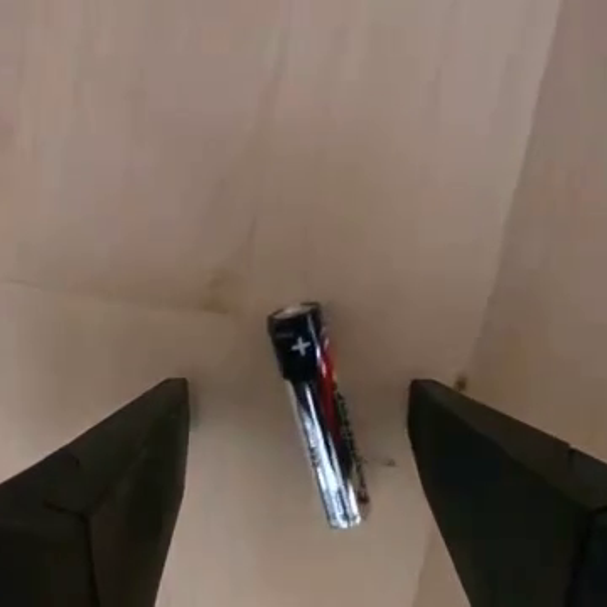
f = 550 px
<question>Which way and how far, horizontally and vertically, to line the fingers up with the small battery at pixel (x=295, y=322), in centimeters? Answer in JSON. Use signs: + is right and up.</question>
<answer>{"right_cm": -0.4, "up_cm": 1.8}</answer>
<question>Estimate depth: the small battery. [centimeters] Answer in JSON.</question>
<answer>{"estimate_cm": 10.3}</answer>
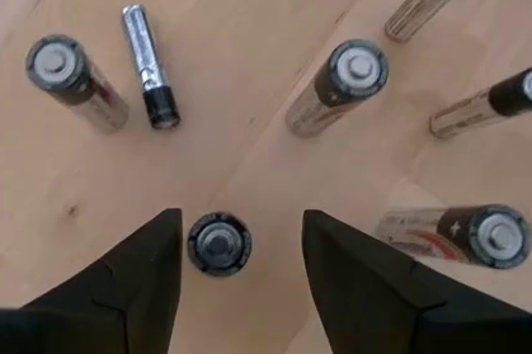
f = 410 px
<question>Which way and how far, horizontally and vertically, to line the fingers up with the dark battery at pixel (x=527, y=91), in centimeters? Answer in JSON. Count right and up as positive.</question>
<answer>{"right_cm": 6.6, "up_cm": 3.7}</answer>
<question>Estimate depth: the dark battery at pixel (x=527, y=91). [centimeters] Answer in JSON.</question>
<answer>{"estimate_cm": 9.7}</answer>
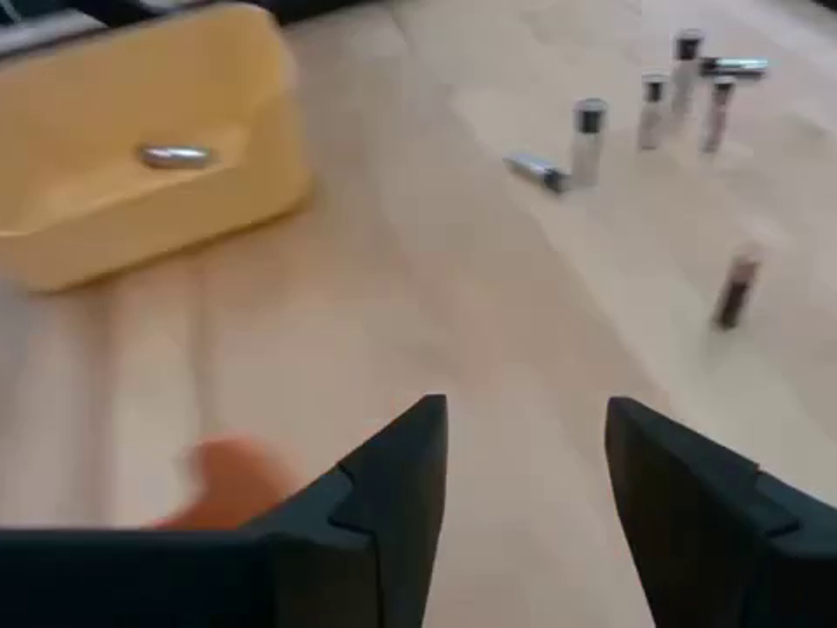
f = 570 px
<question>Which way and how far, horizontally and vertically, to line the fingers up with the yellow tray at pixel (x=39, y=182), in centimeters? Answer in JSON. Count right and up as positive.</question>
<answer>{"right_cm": -30.6, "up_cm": 0.6}</answer>
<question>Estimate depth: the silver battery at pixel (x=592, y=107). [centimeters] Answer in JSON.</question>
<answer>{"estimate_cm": 29.6}</answer>
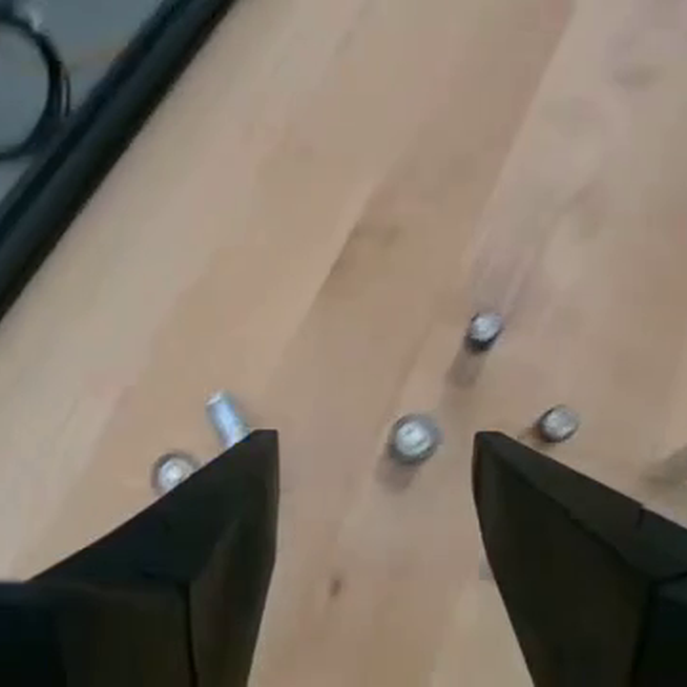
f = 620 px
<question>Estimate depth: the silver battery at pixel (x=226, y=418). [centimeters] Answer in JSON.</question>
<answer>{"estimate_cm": 22.5}</answer>
